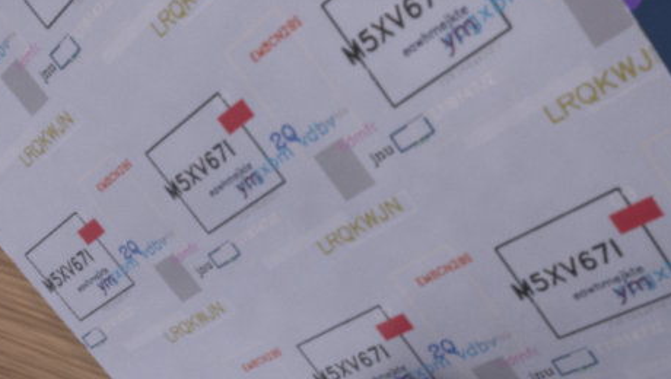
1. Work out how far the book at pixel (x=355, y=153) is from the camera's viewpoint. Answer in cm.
10.3 centimetres.
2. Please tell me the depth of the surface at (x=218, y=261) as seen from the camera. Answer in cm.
12.8 centimetres.
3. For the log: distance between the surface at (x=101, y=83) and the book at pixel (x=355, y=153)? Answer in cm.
5.5 centimetres.
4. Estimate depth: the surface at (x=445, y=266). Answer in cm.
10.5 centimetres.
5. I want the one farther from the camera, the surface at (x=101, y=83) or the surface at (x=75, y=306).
The surface at (x=75, y=306).
